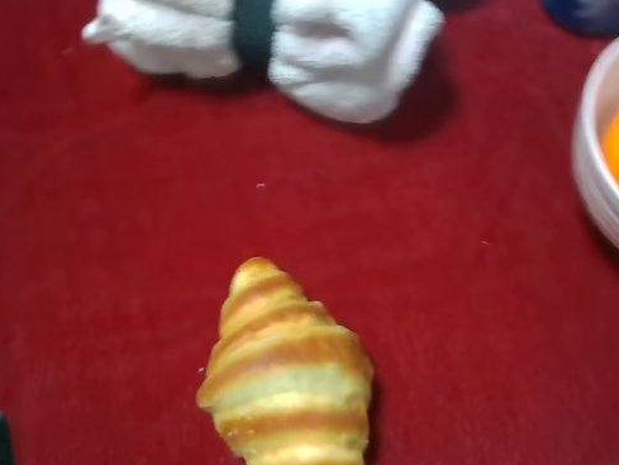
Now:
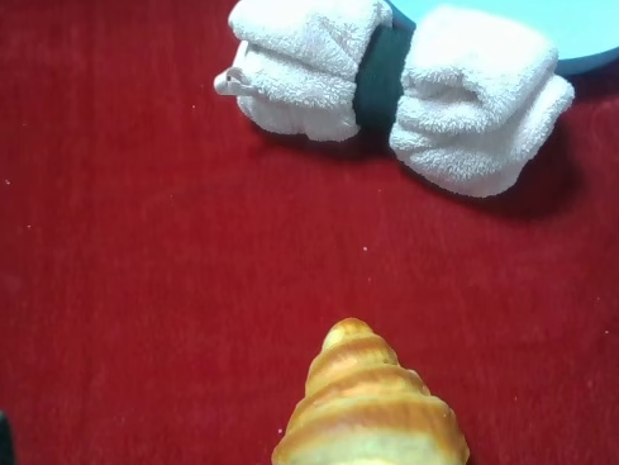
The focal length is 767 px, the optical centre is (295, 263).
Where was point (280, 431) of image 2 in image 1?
[201, 370]
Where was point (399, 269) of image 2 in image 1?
[295, 201]
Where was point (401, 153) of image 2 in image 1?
[283, 87]
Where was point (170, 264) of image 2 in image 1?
[70, 219]
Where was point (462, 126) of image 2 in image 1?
[339, 61]
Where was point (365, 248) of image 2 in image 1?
[260, 184]
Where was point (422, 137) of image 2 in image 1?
[301, 72]
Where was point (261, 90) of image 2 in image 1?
[135, 35]
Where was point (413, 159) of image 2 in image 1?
[295, 92]
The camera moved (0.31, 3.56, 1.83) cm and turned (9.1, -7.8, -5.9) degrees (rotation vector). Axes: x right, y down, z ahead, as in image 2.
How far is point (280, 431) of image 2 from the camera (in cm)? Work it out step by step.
In image 1: (201, 370)
Lens distortion: small
With the camera's turn undone = (201, 370) rotated by (-9.1, 7.8, 5.9) degrees = (287, 491)
Parallax in y = 491 − 431 = 60 px
Pixels from centre = 491 − 263 = 228 px
Depth = (focal length × move down − pixels from centre × move ahead) ÷ parallax = (767 × 3.56 − 228 × 1.83) ÷ 60 = (2730.52 − 417.24) ÷ 60 = 2313.28 ÷ 60 = 38.6 cm
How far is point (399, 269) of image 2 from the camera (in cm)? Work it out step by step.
In image 1: (295, 201)
Lens distortion: small
With the camera's turn undone = (295, 201) rotated by (-9.1, 7.8, 5.9) degrees = (400, 329)
Parallax in y = 329 − 269 = 60 px
Pixels from centre = 329 − 263 = 66 px
Depth = (focal length × move down − pixels from centre × move ahead) ÷ parallax = (767 × 3.56 − 66 × 1.83) ÷ 60 = (2730.52 − 120.78) ÷ 60 = 2609.74 ÷ 60 = 43.5 cm
